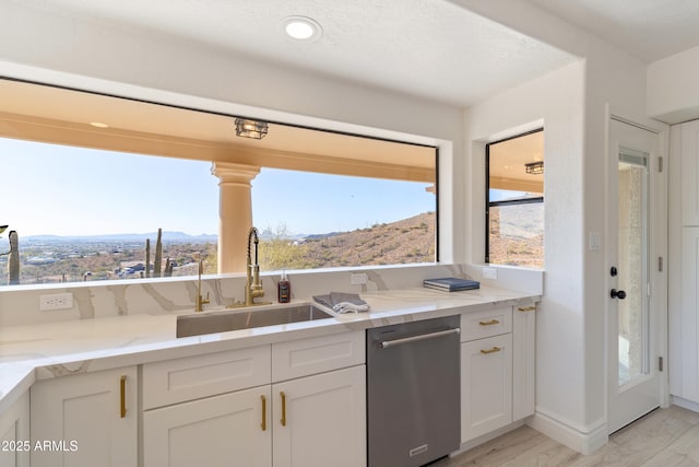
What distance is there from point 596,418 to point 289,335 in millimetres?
1949

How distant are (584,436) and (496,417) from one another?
0.49 m

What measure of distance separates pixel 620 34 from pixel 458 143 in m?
1.13

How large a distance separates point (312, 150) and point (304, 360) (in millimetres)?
1588

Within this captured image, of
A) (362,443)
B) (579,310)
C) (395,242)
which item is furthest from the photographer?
(395,242)

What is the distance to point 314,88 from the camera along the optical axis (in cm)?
214

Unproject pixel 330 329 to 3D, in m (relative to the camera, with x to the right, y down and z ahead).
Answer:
(-0.09, 0.44, 1.52)

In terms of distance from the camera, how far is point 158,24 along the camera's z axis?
63.7 inches

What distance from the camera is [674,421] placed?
2236 millimetres

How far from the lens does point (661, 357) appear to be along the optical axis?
7.86 ft

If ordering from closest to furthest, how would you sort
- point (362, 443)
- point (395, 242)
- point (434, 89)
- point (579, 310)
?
point (362, 443), point (579, 310), point (434, 89), point (395, 242)

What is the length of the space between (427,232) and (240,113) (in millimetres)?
1738

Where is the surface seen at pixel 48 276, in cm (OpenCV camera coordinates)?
(-158, 22, 176)

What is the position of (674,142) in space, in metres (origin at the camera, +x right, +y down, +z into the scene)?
(2.33, -0.65, 2.39)

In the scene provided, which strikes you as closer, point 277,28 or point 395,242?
point 277,28

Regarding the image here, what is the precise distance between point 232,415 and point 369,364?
0.65 m

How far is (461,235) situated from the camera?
2744mm

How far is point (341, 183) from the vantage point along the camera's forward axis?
2.70 m

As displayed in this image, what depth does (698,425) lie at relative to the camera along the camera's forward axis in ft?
7.16

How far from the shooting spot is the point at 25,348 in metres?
1.24

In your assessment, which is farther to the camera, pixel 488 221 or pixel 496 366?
pixel 488 221

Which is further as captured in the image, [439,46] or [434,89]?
[434,89]

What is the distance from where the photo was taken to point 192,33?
1690 millimetres
